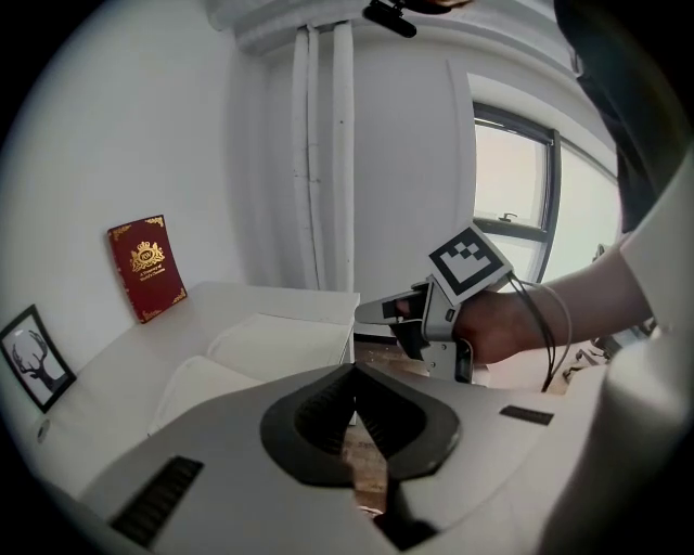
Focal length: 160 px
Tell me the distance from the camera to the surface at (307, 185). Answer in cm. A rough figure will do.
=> Approximately 63 cm.
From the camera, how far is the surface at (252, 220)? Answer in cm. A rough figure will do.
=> Approximately 72 cm.
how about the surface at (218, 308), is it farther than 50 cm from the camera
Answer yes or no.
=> No.
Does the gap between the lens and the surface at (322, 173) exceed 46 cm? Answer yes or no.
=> Yes.
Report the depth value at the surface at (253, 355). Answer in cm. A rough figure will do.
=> Approximately 23 cm.
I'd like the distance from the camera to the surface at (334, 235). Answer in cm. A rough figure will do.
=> Approximately 70 cm.
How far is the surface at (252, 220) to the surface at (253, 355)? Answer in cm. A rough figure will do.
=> Approximately 72 cm.
